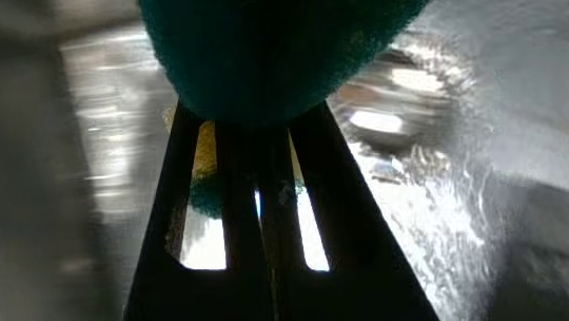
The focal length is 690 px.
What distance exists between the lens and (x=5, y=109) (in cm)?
31.3

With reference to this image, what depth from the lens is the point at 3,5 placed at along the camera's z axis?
309mm

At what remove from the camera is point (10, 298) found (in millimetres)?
318

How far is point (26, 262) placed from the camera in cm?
31.8

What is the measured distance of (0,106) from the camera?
31.3cm

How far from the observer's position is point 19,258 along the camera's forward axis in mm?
318
